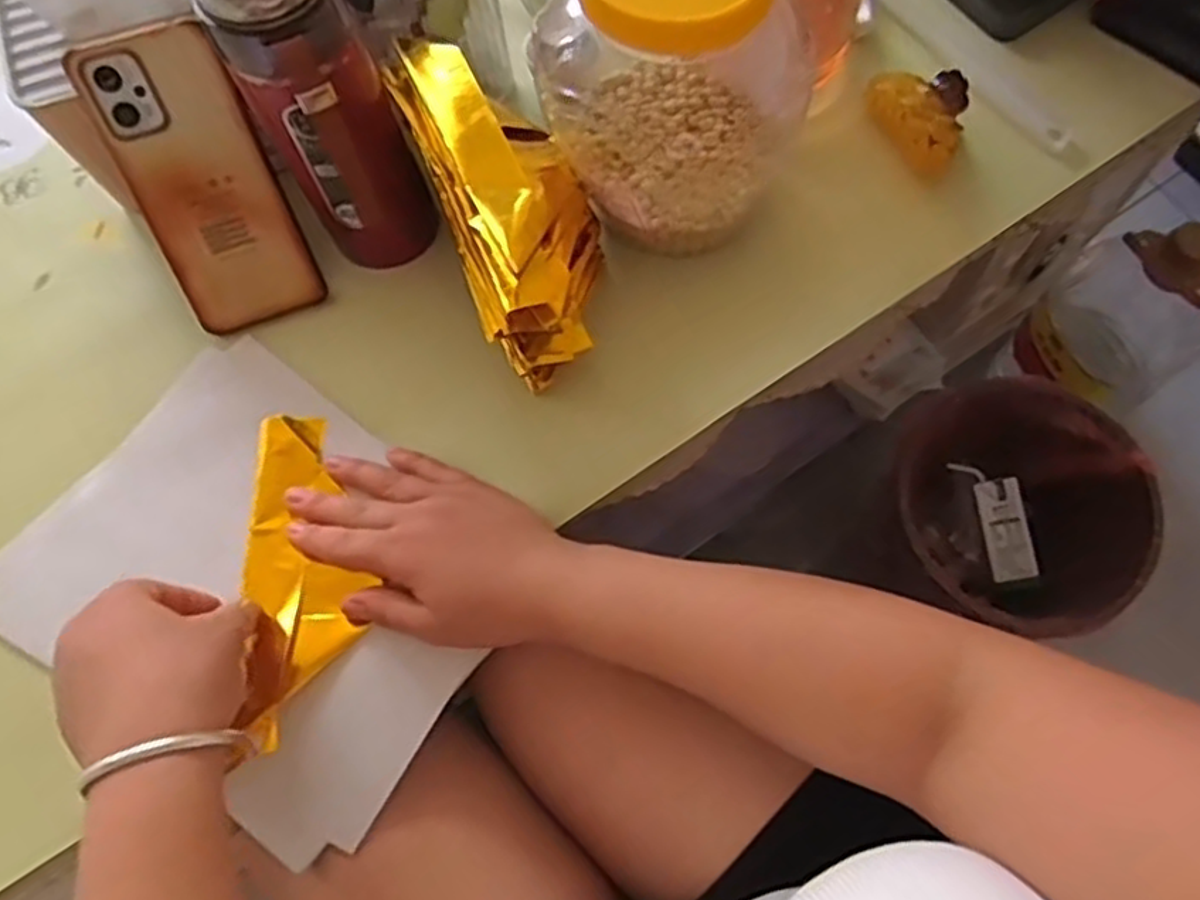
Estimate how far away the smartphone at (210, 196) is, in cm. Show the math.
Edge pixels: (126, 33), (273, 319)
True span across the view ≈ 18.6 cm
Span in the image = √((273 - 126)² + (319 - 33)²) = 322 px
Focal length ≈ 860 px
Depth = focal length · true span / span in the image = 860 · 18.6 / 322 = 49.7 cm
